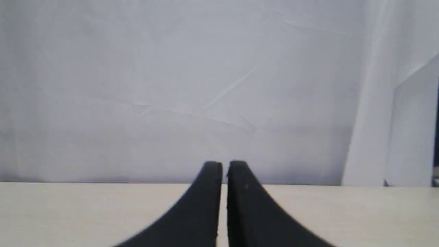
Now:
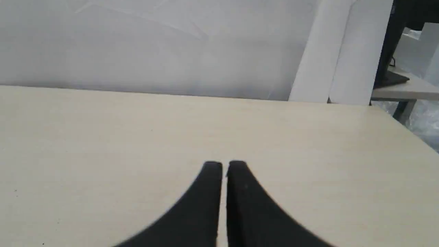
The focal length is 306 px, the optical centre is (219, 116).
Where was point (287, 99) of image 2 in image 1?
[340, 184]
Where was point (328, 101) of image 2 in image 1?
[385, 184]
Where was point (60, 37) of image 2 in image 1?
[125, 138]
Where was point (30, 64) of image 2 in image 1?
[98, 163]
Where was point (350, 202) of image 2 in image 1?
out of view
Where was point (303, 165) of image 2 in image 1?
out of view
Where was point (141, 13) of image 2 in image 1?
[194, 113]
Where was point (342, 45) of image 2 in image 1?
[391, 127]
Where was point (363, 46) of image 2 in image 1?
[414, 127]
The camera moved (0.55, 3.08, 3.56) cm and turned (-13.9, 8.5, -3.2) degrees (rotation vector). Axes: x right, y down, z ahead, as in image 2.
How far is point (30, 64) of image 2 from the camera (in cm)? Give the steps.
In image 1: (98, 163)
Lens distortion: small
With the camera's turn undone = (98, 163) rotated by (13.9, -8.5, 3.2) degrees = (42, 80)
Shift in y = 80 - 64 = 16 px
Pixels from centre = 80 - 116 = -36 px
Depth = (focal length · move down - pixels from centre · move ahead) / shift = (306 · 3.08 - (-36) · 3.56) / 16 = (942.48 - (-128.16)) / 16 = 1070.64 / 16 = 66.9 cm
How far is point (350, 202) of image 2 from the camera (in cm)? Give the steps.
In image 1: out of view, so can't triangulate
Depth ≈ 44.2 cm
